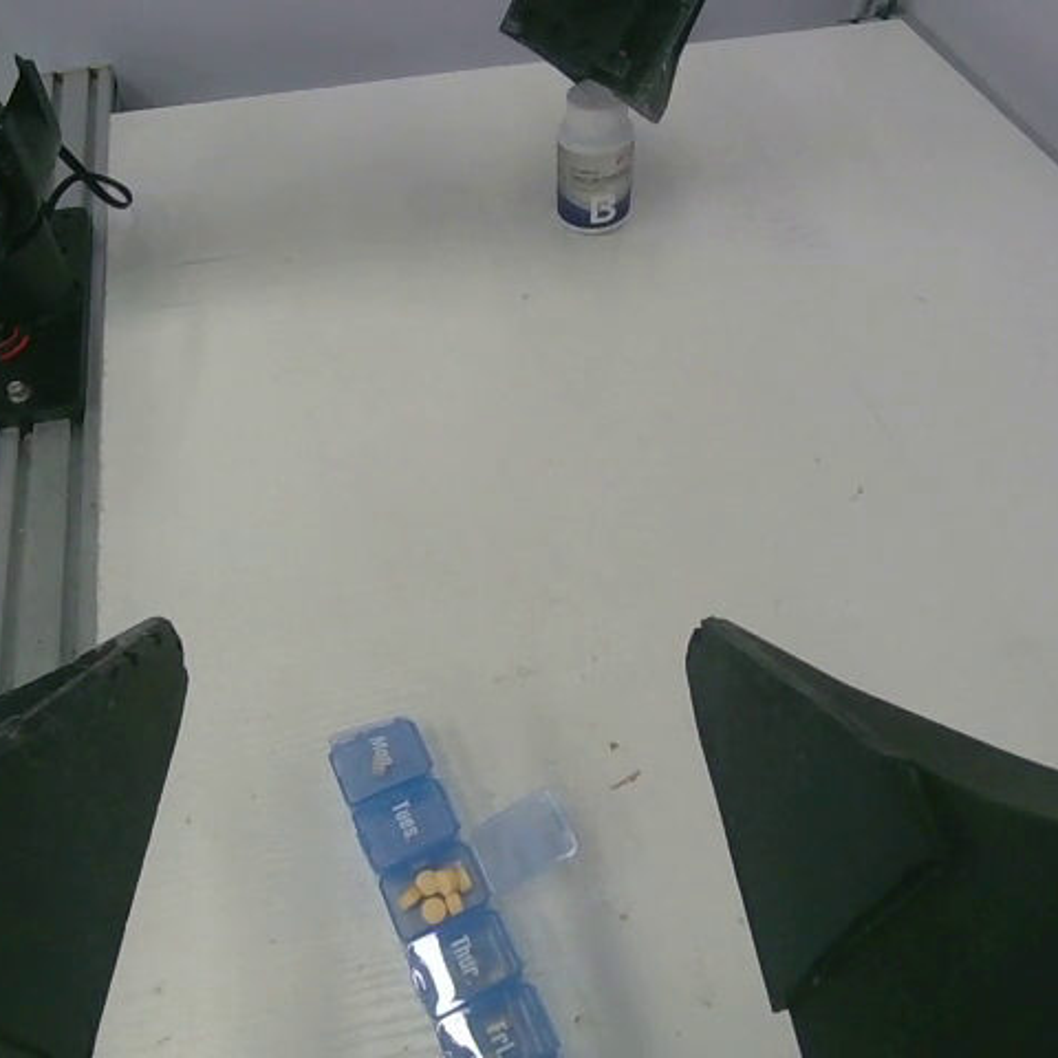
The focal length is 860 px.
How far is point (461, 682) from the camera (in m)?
0.407
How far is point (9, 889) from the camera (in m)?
0.090
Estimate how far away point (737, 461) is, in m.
0.481
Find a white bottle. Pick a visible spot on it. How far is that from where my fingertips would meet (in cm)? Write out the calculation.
Where the fingertips would meet: pixel (438, 637), depth ≈ 14.9 cm
White bottle: pixel (598, 131), depth ≈ 54.3 cm
Forward = object depth - fingertip depth = 54.3 - 14.9 = 39.4 cm
Right of the fingertips ≈ 9.8 cm
Down from the fingertips ≈ -27.5 cm
Total distance = √(forward² + right² + down²) = √(39.4² + 9.8² + (-27.5)²) = 49.0 cm
